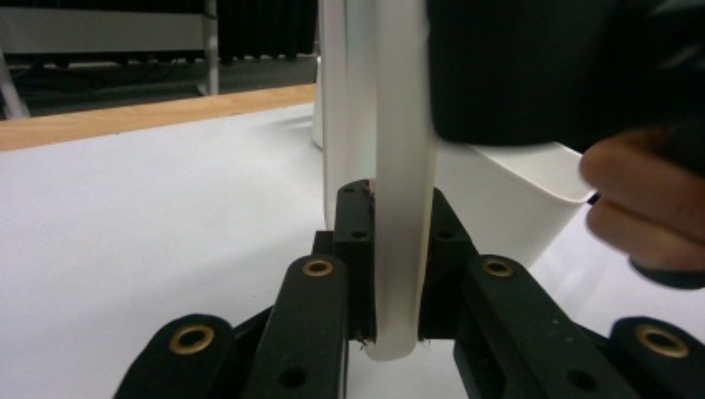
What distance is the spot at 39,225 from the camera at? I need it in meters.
Around 0.248m.
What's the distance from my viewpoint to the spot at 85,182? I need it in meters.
Around 0.290m.
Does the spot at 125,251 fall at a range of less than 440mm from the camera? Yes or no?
Yes.
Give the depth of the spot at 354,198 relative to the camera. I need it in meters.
Around 0.103m.
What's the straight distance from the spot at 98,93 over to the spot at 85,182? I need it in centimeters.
Around 169.4cm.
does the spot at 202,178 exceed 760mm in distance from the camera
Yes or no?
No.
